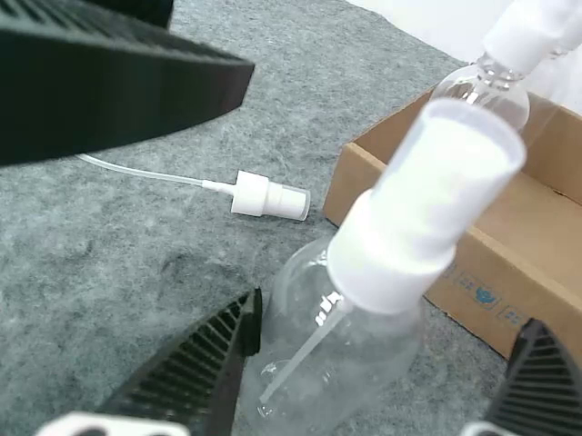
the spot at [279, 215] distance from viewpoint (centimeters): 22.9
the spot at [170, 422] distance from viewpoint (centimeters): 7.4
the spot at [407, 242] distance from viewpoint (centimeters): 7.6
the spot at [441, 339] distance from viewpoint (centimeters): 20.1
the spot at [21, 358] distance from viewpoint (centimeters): 16.2
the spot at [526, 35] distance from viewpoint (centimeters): 15.0
